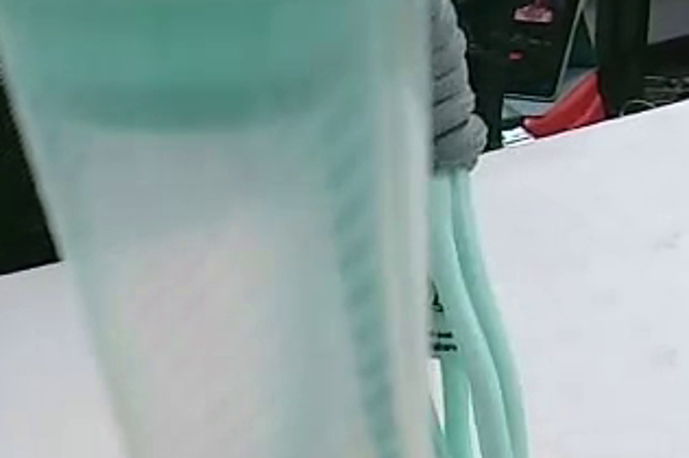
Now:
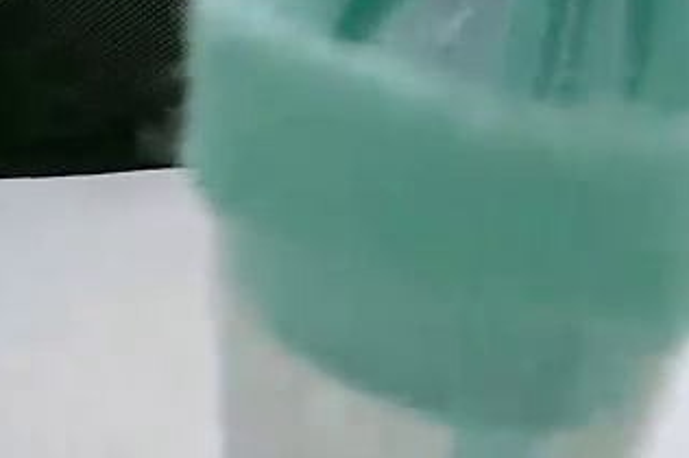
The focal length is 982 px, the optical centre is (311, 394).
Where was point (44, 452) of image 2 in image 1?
out of view
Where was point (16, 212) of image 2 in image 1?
out of view
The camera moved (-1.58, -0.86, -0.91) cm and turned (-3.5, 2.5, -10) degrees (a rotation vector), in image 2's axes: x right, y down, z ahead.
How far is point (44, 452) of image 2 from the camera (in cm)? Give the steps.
Match in image 1: out of view, so can't triangulate
Depth by eye ~ 31.8 cm
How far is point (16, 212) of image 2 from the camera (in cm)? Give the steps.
Match in image 1: out of view, so can't triangulate
Depth by eye ~ 43.1 cm
